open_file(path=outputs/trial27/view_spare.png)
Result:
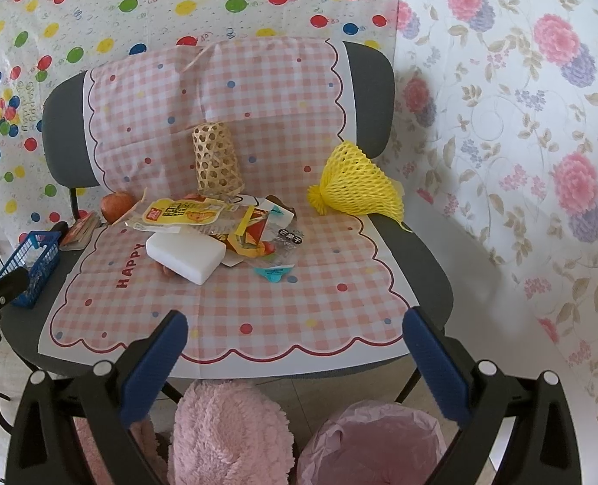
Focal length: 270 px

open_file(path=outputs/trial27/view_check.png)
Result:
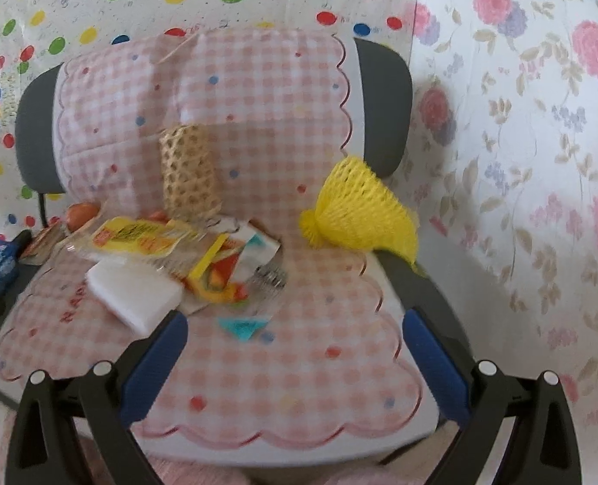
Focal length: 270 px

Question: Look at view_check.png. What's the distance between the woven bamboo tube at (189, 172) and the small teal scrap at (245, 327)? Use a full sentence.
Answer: As the crow flies, the woven bamboo tube at (189, 172) to the small teal scrap at (245, 327) is 0.216 m.

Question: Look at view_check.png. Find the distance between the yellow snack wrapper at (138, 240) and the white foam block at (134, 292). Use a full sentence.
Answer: The real-world distance between the yellow snack wrapper at (138, 240) and the white foam block at (134, 292) is approximately 0.067 m.

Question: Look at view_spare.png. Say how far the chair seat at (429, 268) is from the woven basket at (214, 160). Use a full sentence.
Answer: The Euclidean distance from the chair seat at (429, 268) to the woven basket at (214, 160) measures 0.403 m.

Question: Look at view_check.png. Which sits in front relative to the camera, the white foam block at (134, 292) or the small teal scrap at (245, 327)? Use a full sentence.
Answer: Of the white foam block at (134, 292) and the small teal scrap at (245, 327), the camera is closer to the white foam block.

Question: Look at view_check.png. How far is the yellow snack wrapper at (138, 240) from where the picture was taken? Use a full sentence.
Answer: Relative to the camera, the yellow snack wrapper at (138, 240) sits at a depth of 0.272 m.

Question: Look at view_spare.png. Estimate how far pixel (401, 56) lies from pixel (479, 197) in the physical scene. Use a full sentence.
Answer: The direct distance between pixel (479, 197) and pixel (401, 56) works out to 0.468 m.

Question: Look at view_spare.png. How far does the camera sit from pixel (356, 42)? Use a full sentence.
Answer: Seen from the camera, pixel (356, 42) lies at a depth of 0.579 m.

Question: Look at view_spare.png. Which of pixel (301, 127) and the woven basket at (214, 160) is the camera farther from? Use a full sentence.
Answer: Between pixel (301, 127) and the woven basket at (214, 160), the object deeper in the scene is pixel (301, 127).

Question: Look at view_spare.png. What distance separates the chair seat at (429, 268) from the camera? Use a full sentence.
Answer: The chair seat at (429, 268) is at a depth of 0.401 m.

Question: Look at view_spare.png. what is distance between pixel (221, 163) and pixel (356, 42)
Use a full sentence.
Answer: Measured in 3D, the distance from pixel (221, 163) to pixel (356, 42) is 0.536 m.

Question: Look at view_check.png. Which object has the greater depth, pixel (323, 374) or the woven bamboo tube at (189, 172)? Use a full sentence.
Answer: Of pixel (323, 374) and the woven bamboo tube at (189, 172), the camera is farther from the woven bamboo tube at (189, 172).

